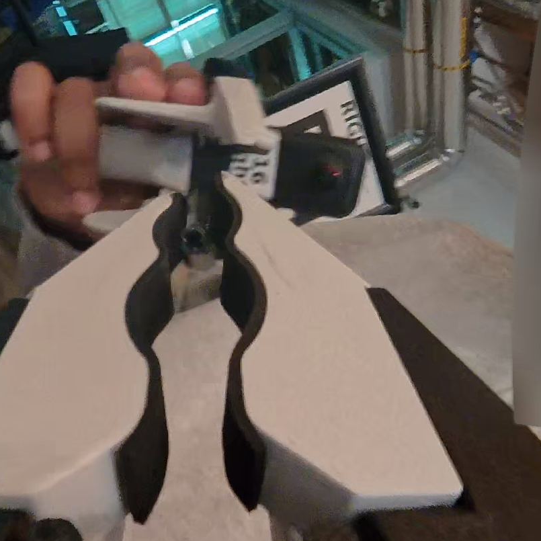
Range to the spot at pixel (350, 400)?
Roughly 7.9 cm.
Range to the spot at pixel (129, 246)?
Roughly 10.6 cm.
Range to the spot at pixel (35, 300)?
Roughly 8.9 cm.
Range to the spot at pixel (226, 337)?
Roughly 31.6 cm.
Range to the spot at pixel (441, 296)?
Roughly 35.4 cm.
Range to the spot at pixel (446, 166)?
Roughly 334.8 cm.
